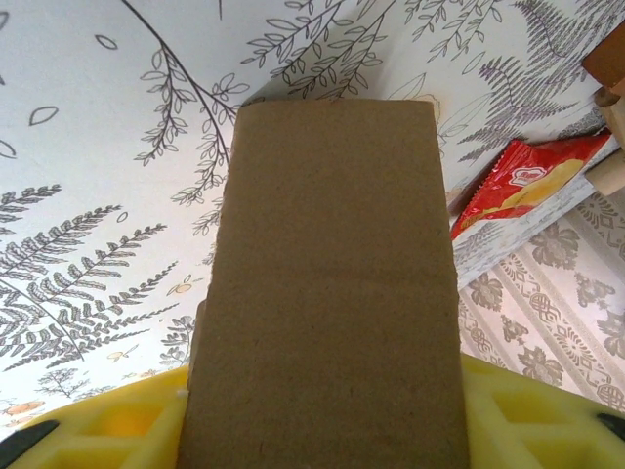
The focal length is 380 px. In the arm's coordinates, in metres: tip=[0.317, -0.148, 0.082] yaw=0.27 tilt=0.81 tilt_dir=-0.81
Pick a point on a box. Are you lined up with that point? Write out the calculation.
Box: at (326, 354)
Where the gripper would land if it went straight down: (223, 168)
Gap right in the picture ~ 0.001 m
Gap up in the picture ~ 0.026 m, after correcting for the viewing angle (in raw pixels, the point is below the landing spot)
Picture right, in the arm's axes = (cos(yaw), sin(yaw)) = (cos(0.27), sin(0.27)) = (0.964, 0.267)
Picture up, in the arm's axes = (-sin(yaw), cos(yaw)) = (-0.267, 0.964)
Move = gap right * picture right + gap up * picture up = 0.001 * (0.964, 0.267) + 0.026 * (-0.267, 0.964) = (-0.006, 0.025) m
New position = tip + move = (0.317, -0.148) + (-0.006, 0.025) = (0.311, -0.123) m
Distance to move = sqrt((-0.006)**2 + 0.025**2) = 0.026 m
Lined up (within 0.02 m)? 0.026 >= 0.02, so no
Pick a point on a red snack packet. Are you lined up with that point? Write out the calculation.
Red snack packet: at (528, 175)
Where the gripper would land if it went straight down: (223, 168)
Gap right in the picture ~ 0.155 m
Gap up in the picture ~ -0.083 m
Picture right, in the arm's axes = (cos(yaw), sin(yaw)) = (cos(0.27), sin(0.27)) = (0.964, 0.267)
Picture up, in the arm's axes = (-sin(yaw), cos(yaw)) = (-0.267, 0.964)
Move = gap right * picture right + gap up * picture up = 0.155 * (0.964, 0.267) + (-0.083) * (-0.267, 0.964) = (0.172, -0.039) m
New position = tip + move = (0.317, -0.148) + (0.172, -0.039) = (0.489, -0.187) m
Distance to move = sqrt(0.172**2 + (-0.039)**2) = 0.176 m
Lined up (within 0.02 m)? 0.176 >= 0.02, so no
